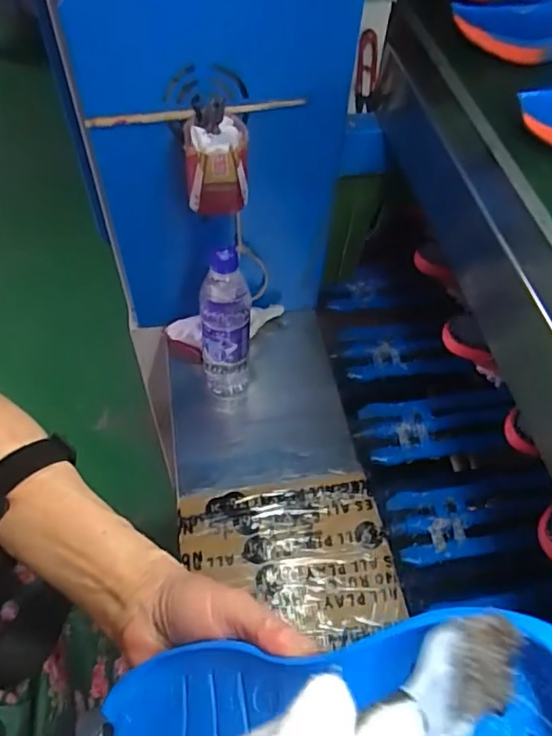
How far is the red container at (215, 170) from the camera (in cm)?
60.0
